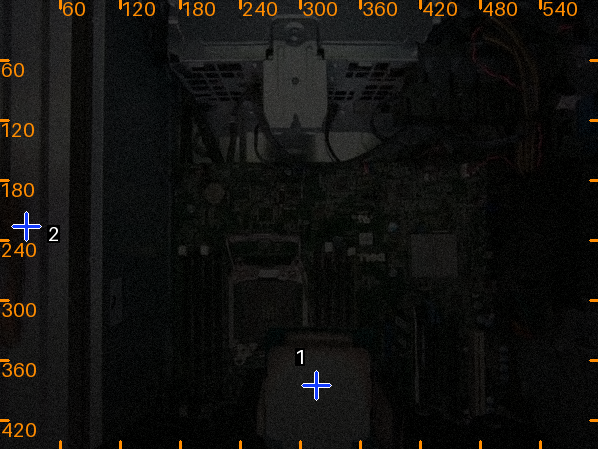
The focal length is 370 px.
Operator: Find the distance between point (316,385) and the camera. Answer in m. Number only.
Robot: 0.150
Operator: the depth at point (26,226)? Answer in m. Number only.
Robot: 0.378
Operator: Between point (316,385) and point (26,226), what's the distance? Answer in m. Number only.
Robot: 0.373
